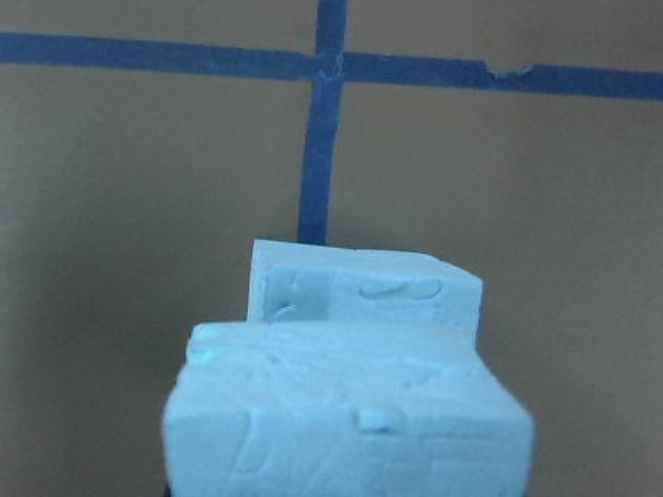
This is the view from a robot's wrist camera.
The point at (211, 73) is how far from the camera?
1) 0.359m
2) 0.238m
2)
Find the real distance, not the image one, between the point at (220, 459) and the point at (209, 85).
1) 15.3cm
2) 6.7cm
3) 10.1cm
1)
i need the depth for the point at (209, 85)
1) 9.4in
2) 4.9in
1)
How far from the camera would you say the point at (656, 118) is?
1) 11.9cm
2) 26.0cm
2)
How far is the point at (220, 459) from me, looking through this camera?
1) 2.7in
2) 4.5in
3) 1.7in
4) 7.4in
2)
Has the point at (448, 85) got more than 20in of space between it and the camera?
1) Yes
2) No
2)
